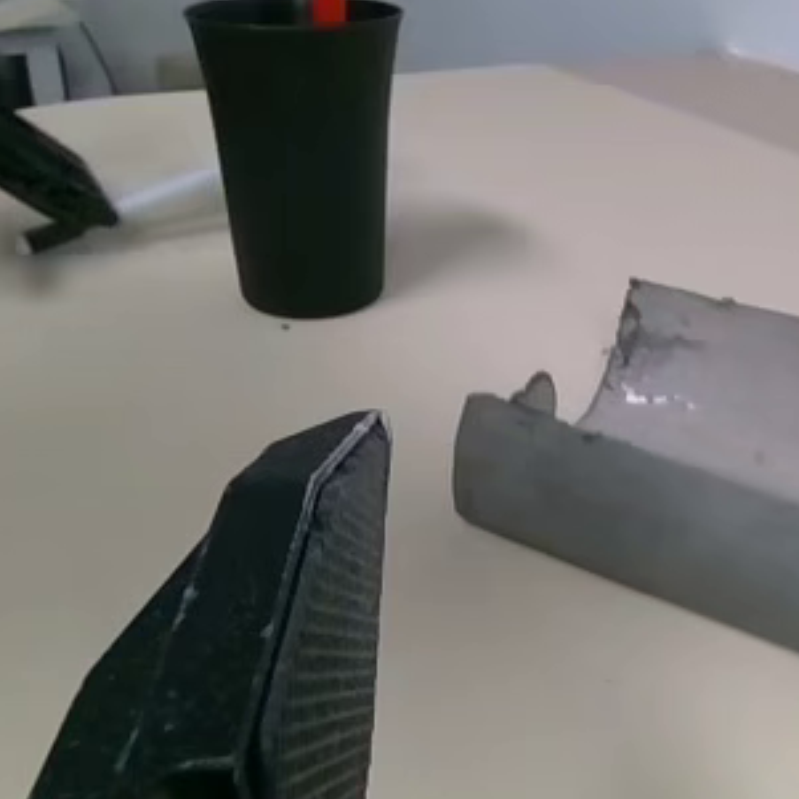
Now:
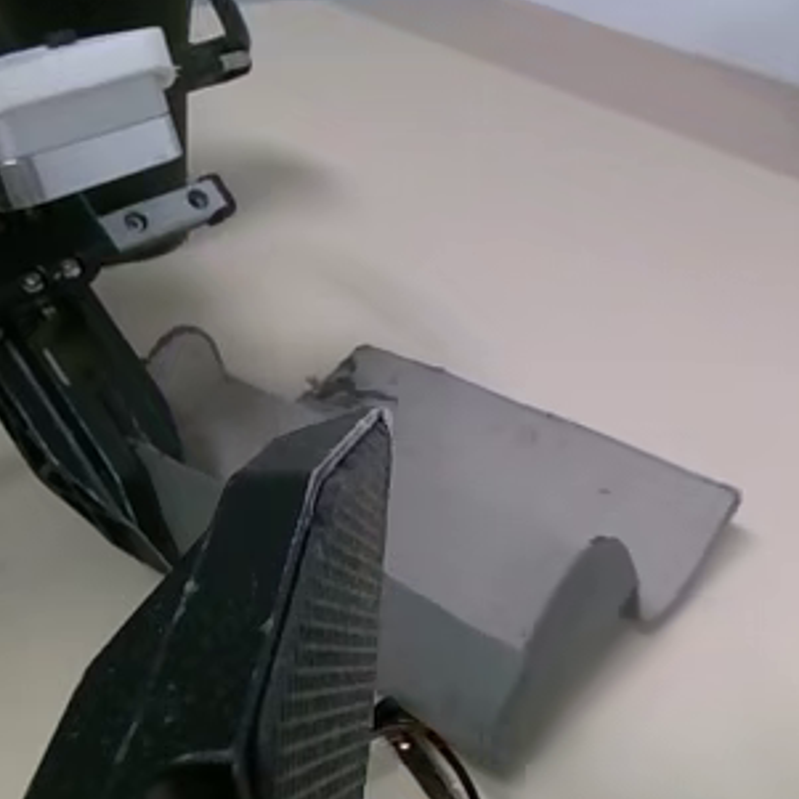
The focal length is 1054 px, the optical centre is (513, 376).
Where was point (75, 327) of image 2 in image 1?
moved
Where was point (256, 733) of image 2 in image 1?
on the gripper
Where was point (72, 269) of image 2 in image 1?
moved
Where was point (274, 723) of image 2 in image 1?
on the gripper
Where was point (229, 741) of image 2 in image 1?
on the gripper
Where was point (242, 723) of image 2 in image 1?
on the gripper
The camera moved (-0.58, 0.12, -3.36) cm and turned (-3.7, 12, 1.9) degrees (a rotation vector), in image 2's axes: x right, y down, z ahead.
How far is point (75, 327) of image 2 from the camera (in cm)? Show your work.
Match in image 1: it moved, so can't triangulate
Depth ≈ 25.6 cm
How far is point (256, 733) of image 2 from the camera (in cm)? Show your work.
Match in image 1: it moves with the camera, so can't triangulate
Depth ≈ 6.1 cm
